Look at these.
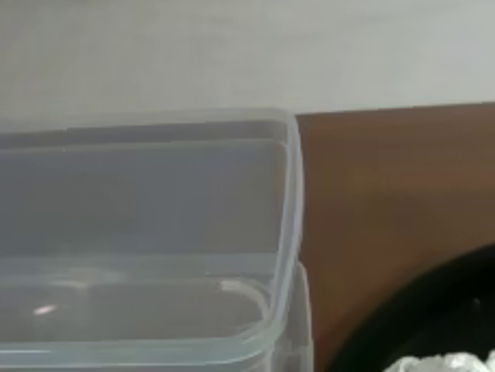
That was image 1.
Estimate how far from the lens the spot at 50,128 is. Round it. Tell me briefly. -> Roughly 39 cm.
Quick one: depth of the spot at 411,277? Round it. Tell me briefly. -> Estimated at 41 cm.
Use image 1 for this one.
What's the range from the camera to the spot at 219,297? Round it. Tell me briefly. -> It's about 39 cm away.
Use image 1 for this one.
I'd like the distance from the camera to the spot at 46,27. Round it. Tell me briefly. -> 60 cm.
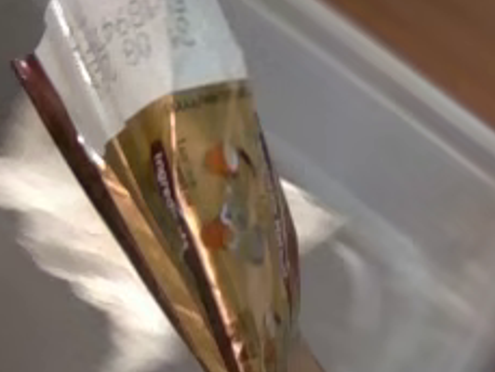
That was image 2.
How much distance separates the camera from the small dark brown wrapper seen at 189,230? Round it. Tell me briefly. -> 9 cm or so.
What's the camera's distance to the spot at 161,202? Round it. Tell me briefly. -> That's 9 cm.
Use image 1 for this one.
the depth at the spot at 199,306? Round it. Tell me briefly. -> Maybe 39 cm.
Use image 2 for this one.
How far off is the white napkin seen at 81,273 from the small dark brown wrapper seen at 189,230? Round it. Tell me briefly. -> That's roughly 23 cm.
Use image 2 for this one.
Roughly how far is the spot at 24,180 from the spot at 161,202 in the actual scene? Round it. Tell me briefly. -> The distance is about 25 cm.
